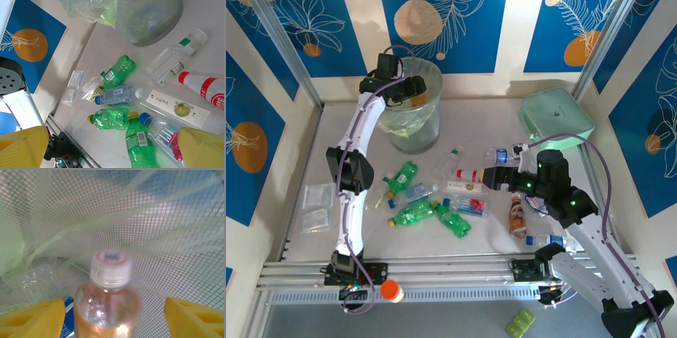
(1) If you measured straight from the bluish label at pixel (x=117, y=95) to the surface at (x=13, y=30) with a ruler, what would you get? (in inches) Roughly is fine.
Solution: about 23 inches
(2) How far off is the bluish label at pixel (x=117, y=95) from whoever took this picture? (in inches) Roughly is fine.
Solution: about 16 inches
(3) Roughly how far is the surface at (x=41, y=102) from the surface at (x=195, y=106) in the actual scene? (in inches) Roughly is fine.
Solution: about 29 inches
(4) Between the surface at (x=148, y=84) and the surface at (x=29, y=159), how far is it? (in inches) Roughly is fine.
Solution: about 14 inches
